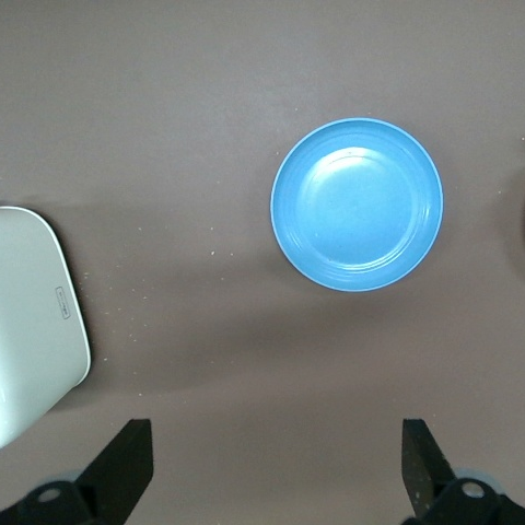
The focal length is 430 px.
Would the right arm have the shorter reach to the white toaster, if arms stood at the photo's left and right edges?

no

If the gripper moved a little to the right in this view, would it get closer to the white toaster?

no

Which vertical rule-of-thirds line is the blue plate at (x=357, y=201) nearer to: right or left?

right

